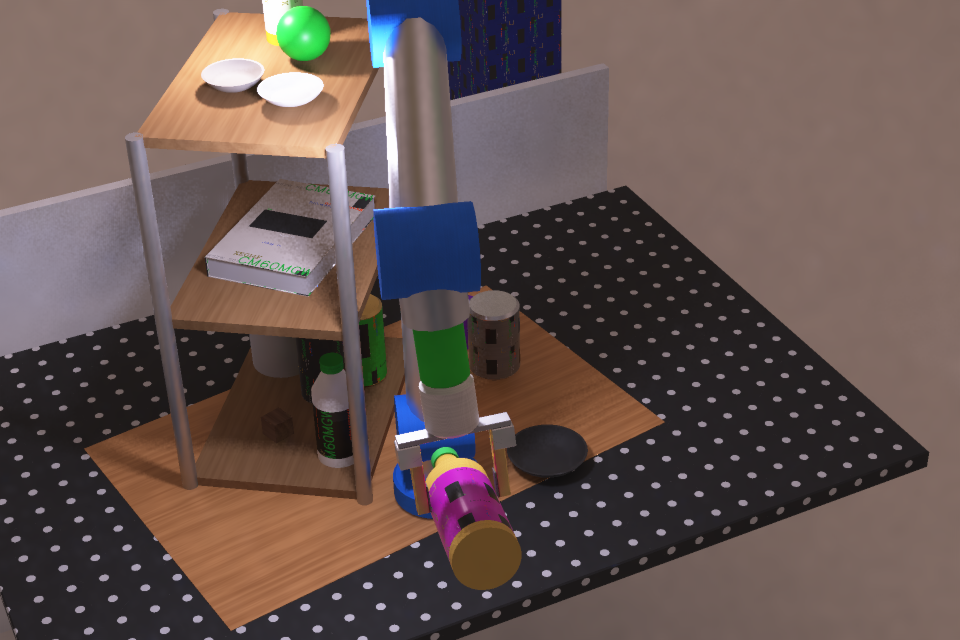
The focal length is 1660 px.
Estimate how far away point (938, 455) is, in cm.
314.4
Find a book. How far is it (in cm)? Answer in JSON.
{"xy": [286, 239], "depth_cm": 213.3}
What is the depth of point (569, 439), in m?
2.23
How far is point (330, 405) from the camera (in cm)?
213.7
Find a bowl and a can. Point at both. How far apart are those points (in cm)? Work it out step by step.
Bowl: pixel (290, 89), depth ≈ 198.2 cm
Can: pixel (494, 335), depth ≈ 232.0 cm
Difference in the image plane ≈ 38.5 cm
Depth difference = 232.0 − 198.2 = 33.8 cm
Straight-line distance = √(difference in the image plane² + depth difference²) = √(38.5² + 33.8²) = 51.2 cm
